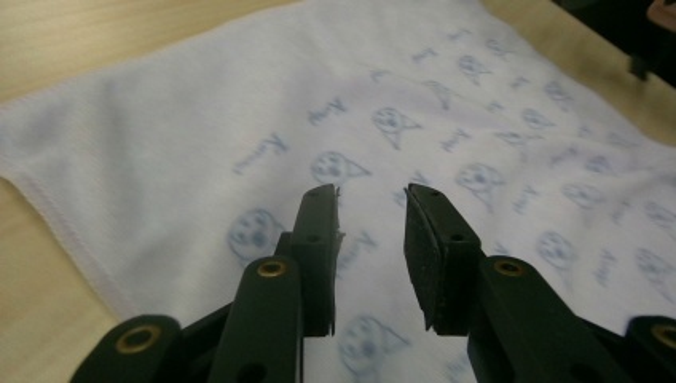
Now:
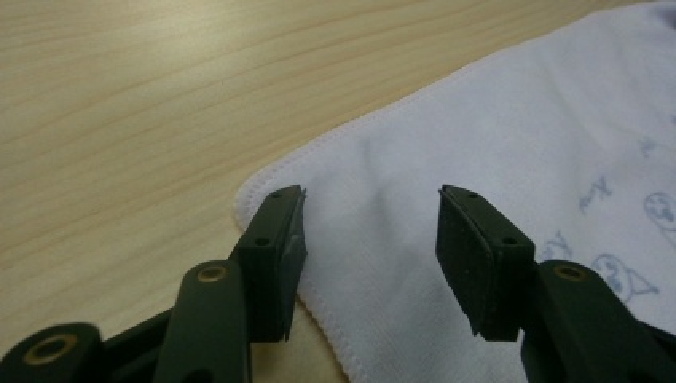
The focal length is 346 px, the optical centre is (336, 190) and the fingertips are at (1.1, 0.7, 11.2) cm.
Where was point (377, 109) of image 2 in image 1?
[128, 59]
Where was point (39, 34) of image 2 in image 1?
out of view
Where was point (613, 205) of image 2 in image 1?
[346, 118]
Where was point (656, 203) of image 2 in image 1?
[383, 115]
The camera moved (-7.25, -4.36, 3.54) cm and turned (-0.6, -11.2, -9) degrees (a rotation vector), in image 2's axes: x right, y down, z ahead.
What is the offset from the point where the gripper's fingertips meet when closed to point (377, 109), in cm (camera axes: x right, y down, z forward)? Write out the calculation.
Same point in image 1: (128, 59)
Lens distortion: small
Corrected for the turn = (128, 59) rotated by (0.6, 11.2, 9) degrees = (231, 43)
Disparity in x = 231 - 377 = -146 px
Pixels from centre = 231 - 336 = -105 px
Depth = (focal length * move right - pixels from centre * move ahead) / disparity = (346 * (-7.25) - (-105) * 3.54) / (-146) = (-2508.5 - (-371.7)) / (-146) = -2136.8 / (-146) = 14.6 cm
Right of the camera = (x - centre x) * depth / focal length = (377 - 336) * 14.6 / 346 = 1.7 cm
Down from the camera = (y - centre y) * depth / focal length = (109 - 190) * 14.6 / 346 = -3.4 cm
From the fingertips = (right, down, depth) - fingertips = (1.7, -3.4, 14.6) - (1.1, 0.7, 11.2) = (0.6, -4.1, 3.4) cm
Between the fingers? no
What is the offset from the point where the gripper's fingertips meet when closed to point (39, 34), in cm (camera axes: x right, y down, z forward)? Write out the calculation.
Same point in image 1: out of view, so can't triangulate
Estimated depth ≈ 12.7 cm
Right of the camera = (x - centre x) * depth / focal length = (39 - 336) * 12.7 / 346 = -10.9 cm
Down from the camera = (y - centre y) * depth / focal length = (34 - 190) * 12.7 / 346 = -5.7 cm
From the fingertips = (right, down, depth) - fingertips = (-10.9, -5.7, 12.7) - (1.1, 0.7, 11.2) = (-12.0, -6.4, 1.5) cm
Between the fingers? no
